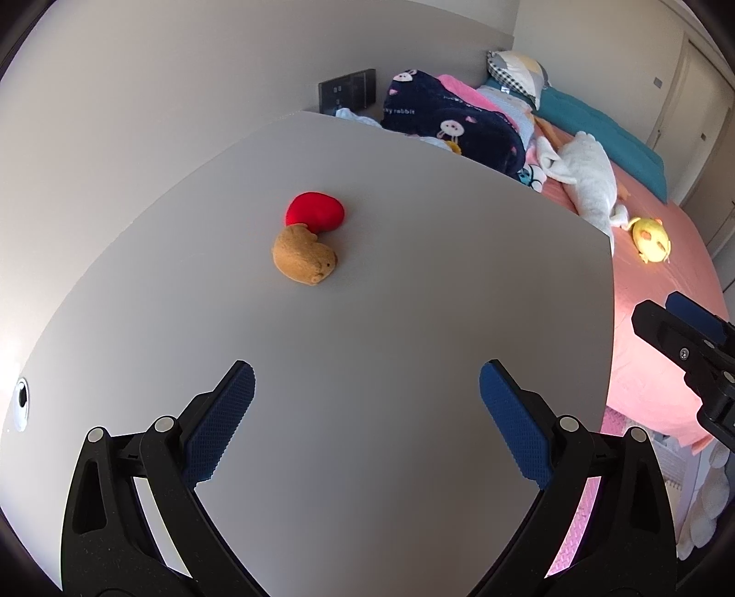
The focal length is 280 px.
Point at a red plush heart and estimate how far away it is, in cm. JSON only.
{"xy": [317, 210], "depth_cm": 21.5}
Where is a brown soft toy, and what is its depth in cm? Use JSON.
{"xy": [302, 257], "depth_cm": 18.3}
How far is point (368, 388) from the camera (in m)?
0.16
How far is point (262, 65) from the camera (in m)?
0.27
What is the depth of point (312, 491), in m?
0.13
